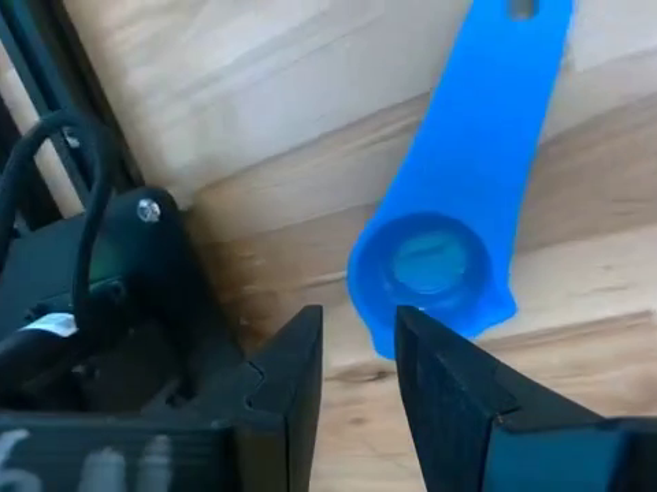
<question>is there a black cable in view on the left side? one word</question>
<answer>Yes</answer>
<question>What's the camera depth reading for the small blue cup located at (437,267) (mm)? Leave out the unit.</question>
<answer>155</answer>
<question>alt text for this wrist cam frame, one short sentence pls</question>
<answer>Black gripper fingers in front of a blue scoop-like utensil on a wood-grain surface.</answer>
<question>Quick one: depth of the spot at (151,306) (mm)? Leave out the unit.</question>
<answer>192</answer>
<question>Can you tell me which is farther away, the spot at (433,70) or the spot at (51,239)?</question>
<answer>spot at (51,239)</answer>
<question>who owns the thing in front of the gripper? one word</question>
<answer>Unknown</answer>
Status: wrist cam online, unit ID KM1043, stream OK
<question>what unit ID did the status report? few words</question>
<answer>Unit ID KM1043</answer>
